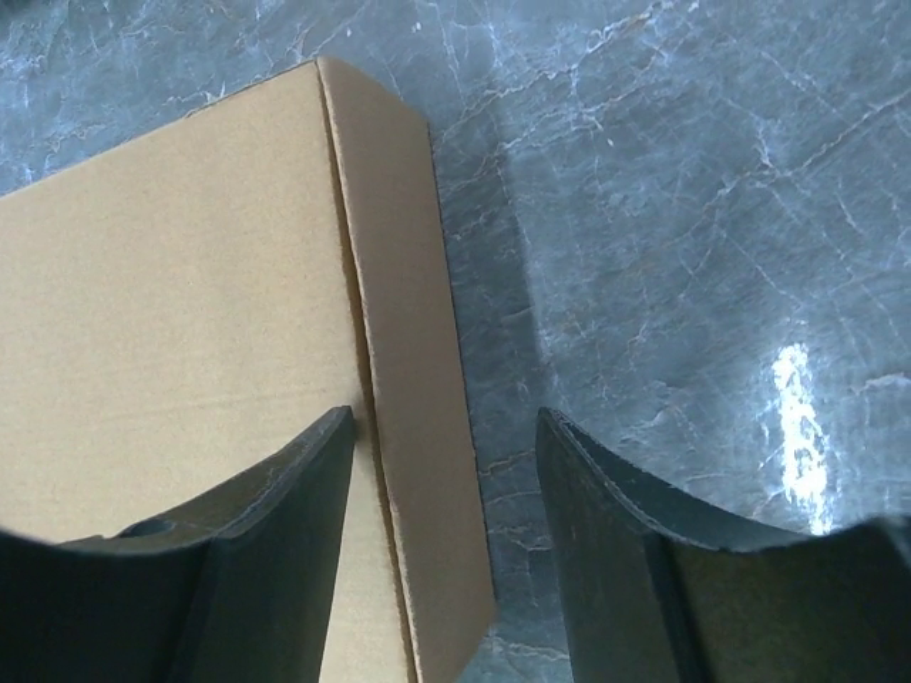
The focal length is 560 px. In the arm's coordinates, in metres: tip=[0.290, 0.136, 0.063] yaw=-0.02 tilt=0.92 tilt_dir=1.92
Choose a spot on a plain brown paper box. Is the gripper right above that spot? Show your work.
Plain brown paper box: at (225, 278)
Where the gripper would land: (510, 397)
Offset right in the picture ≈ -0.066 m
Offset up in the picture ≈ 0.040 m
Picture right, in the arm's axes = (cos(yaw), sin(yaw)) = (cos(-0.02), sin(-0.02)) = (1.000, -0.020)
Picture up, in the arm's axes = (-sin(yaw), cos(yaw)) = (0.020, 1.000)
Move = offset right × picture right + offset up × picture up = -0.066 × (1.000, -0.020) + 0.040 × (0.020, 1.000) = (-0.065, 0.041) m
New position = tip + move = (0.290, 0.136) + (-0.065, 0.041) = (0.225, 0.177) m
Distance to move = √((-0.065)² + 0.041²) = 0.077 m
Lined up (within 0.02 m)? 0.077 ≥ 0.02, so no
